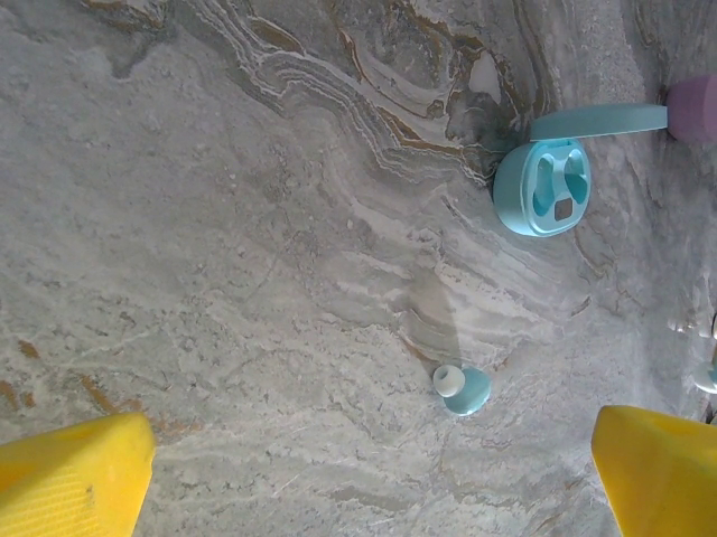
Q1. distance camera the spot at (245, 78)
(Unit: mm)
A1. About 115 mm from the camera.

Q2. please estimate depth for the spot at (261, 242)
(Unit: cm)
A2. I'd say 12.3 cm.

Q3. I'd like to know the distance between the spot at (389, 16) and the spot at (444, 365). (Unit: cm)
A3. About 12.7 cm apart.

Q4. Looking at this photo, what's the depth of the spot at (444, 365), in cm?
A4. Its depth is about 17.5 cm.

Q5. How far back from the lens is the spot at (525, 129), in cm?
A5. Looks like 19.8 cm.

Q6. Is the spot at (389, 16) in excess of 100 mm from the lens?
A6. Yes.

